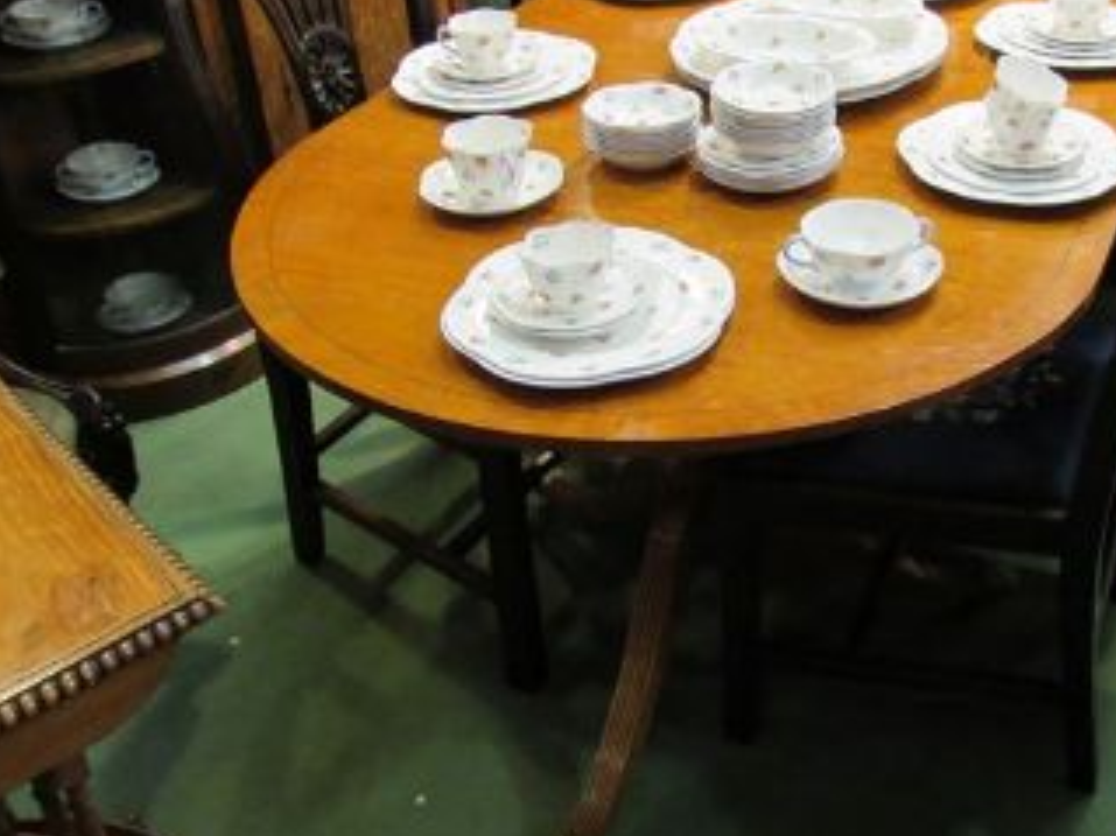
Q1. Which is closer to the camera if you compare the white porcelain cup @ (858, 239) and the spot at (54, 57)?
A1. the white porcelain cup @ (858, 239)

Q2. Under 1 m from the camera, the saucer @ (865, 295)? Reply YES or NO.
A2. NO

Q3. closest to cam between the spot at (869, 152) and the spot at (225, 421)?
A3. the spot at (869, 152)

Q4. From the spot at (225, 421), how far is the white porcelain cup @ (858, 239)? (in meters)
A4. 1.20 m

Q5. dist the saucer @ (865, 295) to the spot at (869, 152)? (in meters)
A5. 0.29 m

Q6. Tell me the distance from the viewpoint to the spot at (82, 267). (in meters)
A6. 2.77 m

